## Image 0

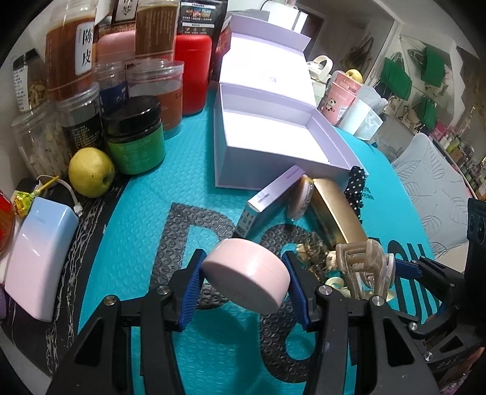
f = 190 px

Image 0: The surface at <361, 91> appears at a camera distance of 63.6 cm.
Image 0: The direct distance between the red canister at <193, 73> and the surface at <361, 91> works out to 83.6 cm.
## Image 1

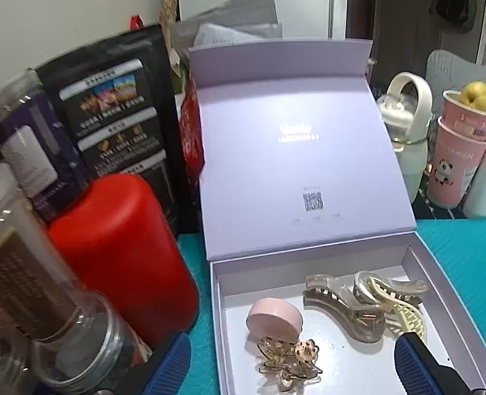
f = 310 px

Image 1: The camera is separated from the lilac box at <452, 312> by 23.0 cm.
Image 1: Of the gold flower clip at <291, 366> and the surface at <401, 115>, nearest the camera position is the gold flower clip at <291, 366>.
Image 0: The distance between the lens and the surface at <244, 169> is 20.5 cm.
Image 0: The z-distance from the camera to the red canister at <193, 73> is 24.5 cm.
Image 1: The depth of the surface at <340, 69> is 37.6 cm.
